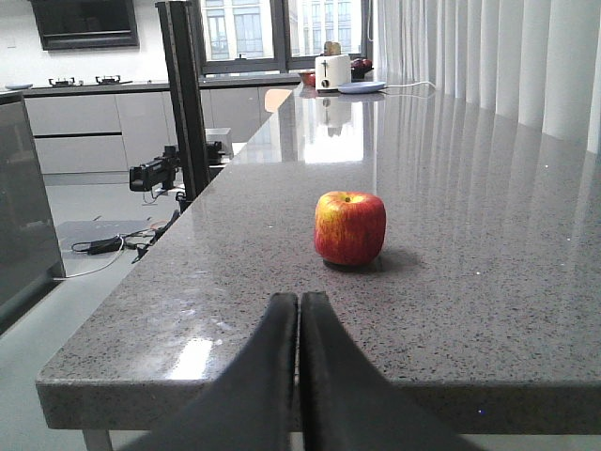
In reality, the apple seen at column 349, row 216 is 64 millimeters wide.
